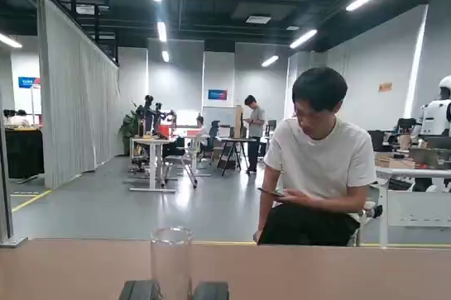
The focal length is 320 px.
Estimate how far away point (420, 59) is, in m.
4.781
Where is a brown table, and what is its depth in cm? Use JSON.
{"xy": [29, 293], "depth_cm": 43.8}
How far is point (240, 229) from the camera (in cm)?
312.3
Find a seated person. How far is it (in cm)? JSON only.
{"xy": [318, 160], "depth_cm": 137.5}
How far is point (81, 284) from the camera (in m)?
0.465
